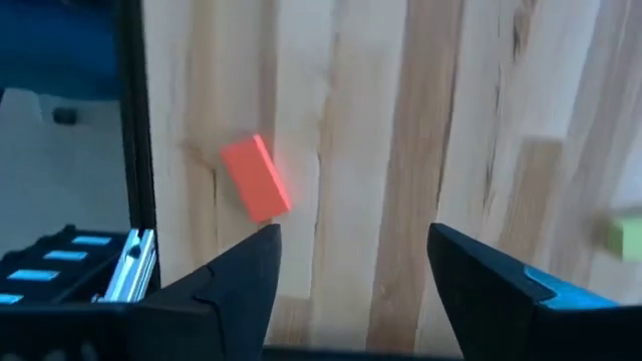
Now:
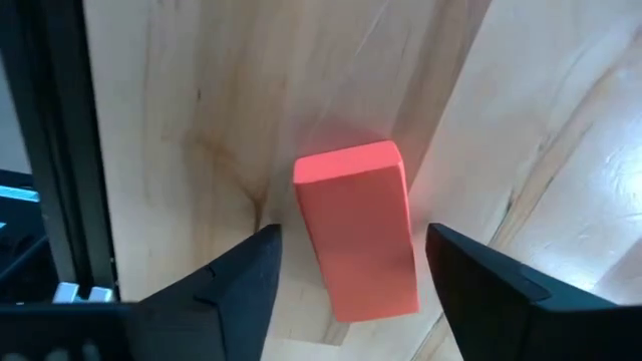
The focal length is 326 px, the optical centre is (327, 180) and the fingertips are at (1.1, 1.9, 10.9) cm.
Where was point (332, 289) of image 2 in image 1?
[247, 202]
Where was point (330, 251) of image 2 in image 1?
[242, 182]
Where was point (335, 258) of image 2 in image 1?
[245, 185]
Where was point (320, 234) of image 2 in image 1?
[237, 177]
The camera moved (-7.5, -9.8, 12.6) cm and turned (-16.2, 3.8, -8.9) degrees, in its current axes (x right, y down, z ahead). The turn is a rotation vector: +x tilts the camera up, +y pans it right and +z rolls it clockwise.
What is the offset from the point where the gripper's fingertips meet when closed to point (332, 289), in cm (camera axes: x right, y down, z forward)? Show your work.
Same point in image 1: (247, 202)
Lens distortion: small
With the camera's turn undone = (247, 202) rotated by (16.2, -3.8, 8.9) degrees = (226, 93)
Disparity in y = 93 − 289 = -196 px
Pixels from centre = 93 − 180 = -87 px
Depth = (focal length × move down − pixels from centre × move ahead) ÷ disparity = (326 × (-9.8) − (-87) × 12.6) ÷ (-196) = (-3194.8 − (-1096.2)) ÷ (-196) = -2098.6 ÷ (-196) = 10.7 cm
Right of the camera = (x − centre x) × depth ÷ focal length = (332 − 327) × 10.7 ÷ 326 = 0.2 cm
Down from the camera = (y − centre y) × depth ÷ focal length = (289 − 180) × 10.7 ÷ 326 = 3.6 cm
From the fingertips = (right, down, depth) − fingertips = (0.2, 3.6, 10.7) − (1.1, 1.9, 10.9) = (-0.9, 1.7, -0.2) cm
Would closing now pinch that exact spot? maybe
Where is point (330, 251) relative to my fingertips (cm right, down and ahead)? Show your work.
Same point in image 1: (242, 182)
Lens distortion: small
With the camera's turn undone = (242, 182) rotated by (16.2, -3.8, 8.9) degrees = (222, 71)
Disparity in y = 71 − 251 = -180 px
Pixels from centre = 71 − 180 = -109 px
Depth = (focal length × move down − pixels from centre × move ahead) ÷ disparity = (326 × (-9.8) − (-109) × 12.6) ÷ (-180) = (-3194.8 − (-1373.4)) ÷ (-180) = -1821.4 ÷ (-180) = 10.1 cm
Right of the camera = (x − centre x) × depth ÷ focal length = (330 − 327) × 10.1 ÷ 326 = 0.1 cm
Down from the camera = (y − centre y) × depth ÷ focal length = (251 − 180) × 10.1 ÷ 326 = 2.2 cm
From the fingertips = (right, down, depth) − fingertips = (0.1, 2.2, 10.1) − (1.1, 1.9, 10.9) = (-1.0, 0.3, -0.8) cm
Would closing now pinch that exact spot? yes
